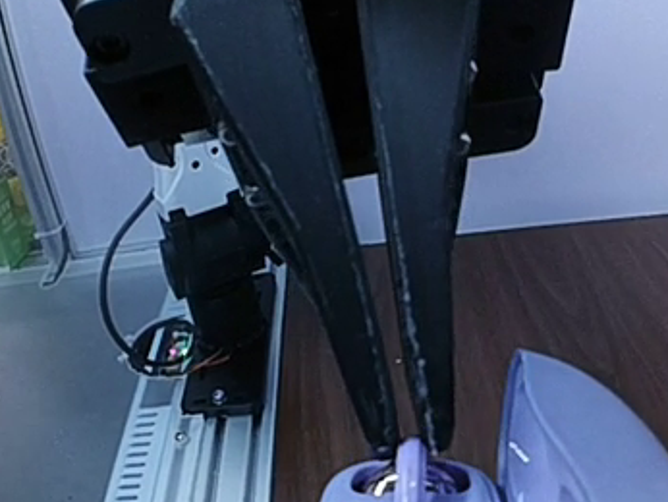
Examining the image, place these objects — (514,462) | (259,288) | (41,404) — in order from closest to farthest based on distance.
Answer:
(514,462) < (41,404) < (259,288)

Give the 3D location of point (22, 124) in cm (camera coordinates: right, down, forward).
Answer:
(-36.2, -14.9, 69.5)

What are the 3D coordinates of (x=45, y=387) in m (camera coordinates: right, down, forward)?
(-0.275, 0.124, 0.572)

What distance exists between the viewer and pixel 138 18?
106 millimetres

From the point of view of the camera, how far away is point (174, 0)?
0.330 ft

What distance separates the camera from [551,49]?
5.42 inches

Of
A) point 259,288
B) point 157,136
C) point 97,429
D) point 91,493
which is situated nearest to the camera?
point 157,136

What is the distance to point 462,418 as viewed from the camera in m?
0.478

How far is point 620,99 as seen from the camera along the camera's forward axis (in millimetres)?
697

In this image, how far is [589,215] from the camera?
770 mm

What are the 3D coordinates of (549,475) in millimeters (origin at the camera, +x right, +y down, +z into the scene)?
(26, 27, 73)

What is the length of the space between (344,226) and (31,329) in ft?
2.176

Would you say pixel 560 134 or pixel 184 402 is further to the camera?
pixel 560 134

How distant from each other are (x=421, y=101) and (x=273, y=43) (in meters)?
0.024

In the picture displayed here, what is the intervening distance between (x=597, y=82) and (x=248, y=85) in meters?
0.689

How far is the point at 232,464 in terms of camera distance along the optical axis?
466 millimetres

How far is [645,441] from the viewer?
0.073m

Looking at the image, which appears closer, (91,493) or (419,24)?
(419,24)

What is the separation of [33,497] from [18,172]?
412 millimetres

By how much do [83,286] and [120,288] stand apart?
5.3 centimetres

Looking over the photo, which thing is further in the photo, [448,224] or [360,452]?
[360,452]

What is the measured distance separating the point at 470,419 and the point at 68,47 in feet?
1.849

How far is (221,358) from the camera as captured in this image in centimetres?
56.0
